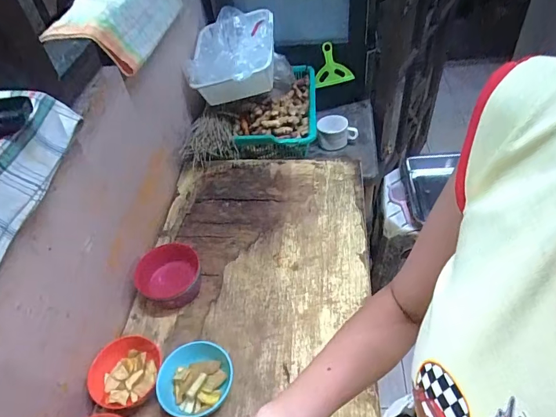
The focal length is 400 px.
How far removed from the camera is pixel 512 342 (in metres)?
0.20

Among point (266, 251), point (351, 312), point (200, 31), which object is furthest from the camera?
point (200, 31)

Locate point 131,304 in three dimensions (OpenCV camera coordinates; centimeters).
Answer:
(-27.7, 18.3, 76.3)

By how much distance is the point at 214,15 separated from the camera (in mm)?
1302

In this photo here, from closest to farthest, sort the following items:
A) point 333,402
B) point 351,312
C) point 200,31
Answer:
point 333,402
point 351,312
point 200,31

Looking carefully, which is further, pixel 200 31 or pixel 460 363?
pixel 200 31

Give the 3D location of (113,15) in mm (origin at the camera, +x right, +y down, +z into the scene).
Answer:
(-321, -377, 799)

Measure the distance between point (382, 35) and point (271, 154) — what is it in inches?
22.17

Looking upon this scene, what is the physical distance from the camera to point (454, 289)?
0.819ft

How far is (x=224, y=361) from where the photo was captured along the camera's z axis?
2.107ft

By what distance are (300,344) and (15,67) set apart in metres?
0.60

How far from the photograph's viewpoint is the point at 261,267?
31.38 inches

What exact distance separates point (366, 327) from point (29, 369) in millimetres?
429

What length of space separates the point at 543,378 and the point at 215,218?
764mm

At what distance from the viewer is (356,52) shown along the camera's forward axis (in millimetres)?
1322

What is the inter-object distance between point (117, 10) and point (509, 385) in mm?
914

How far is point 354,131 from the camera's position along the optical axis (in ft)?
3.70

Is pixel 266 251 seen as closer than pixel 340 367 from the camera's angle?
No

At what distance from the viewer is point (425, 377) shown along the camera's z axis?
0.25m

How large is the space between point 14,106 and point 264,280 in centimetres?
48.3

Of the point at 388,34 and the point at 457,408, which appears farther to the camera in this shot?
the point at 388,34

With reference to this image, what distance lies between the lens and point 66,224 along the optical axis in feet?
1.92

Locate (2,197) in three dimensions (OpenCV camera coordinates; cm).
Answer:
(-31.8, -1.3, 46.7)
